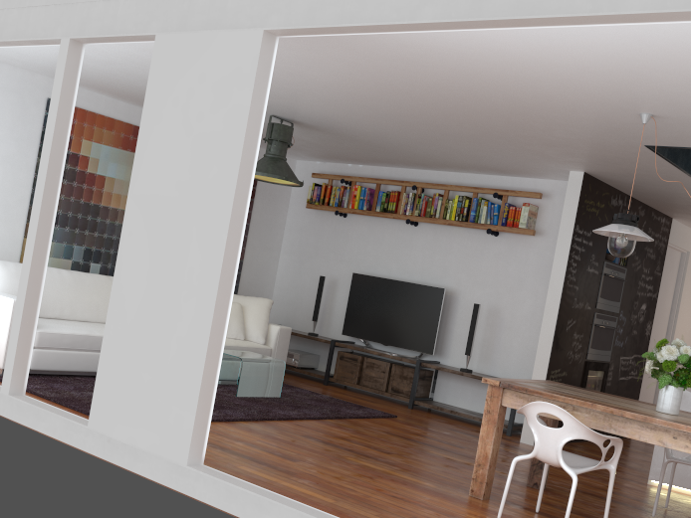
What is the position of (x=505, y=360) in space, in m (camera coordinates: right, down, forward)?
(1.59, 1.01, 8.71)

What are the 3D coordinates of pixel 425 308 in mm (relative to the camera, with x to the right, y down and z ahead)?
(835, 519, 9150)

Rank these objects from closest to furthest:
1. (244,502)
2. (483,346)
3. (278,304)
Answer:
(244,502)
(483,346)
(278,304)

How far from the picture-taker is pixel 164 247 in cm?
446

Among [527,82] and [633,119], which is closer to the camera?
[527,82]

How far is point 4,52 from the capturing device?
7384 millimetres

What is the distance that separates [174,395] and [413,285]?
5257 mm

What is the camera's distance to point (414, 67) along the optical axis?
537 cm

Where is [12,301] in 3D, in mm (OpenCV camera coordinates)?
(-2450, 319, 6587)

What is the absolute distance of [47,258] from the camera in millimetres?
5245

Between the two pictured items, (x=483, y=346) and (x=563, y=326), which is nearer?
(x=563, y=326)

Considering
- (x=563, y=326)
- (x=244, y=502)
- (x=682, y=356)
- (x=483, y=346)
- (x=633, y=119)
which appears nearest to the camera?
(x=244, y=502)

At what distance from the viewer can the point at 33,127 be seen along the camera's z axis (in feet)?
26.7

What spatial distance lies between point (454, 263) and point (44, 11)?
4.97 m

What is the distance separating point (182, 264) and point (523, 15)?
6.53 ft

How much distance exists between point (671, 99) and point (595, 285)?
3.63 meters

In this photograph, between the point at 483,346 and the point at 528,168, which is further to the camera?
the point at 483,346

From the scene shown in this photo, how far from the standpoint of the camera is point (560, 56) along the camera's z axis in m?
4.59

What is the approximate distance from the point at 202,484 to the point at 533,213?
5326mm

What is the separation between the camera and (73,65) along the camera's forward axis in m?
5.24

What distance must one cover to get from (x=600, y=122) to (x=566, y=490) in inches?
99.5

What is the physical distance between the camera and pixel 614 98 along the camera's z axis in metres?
5.22

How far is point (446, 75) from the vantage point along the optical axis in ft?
17.8
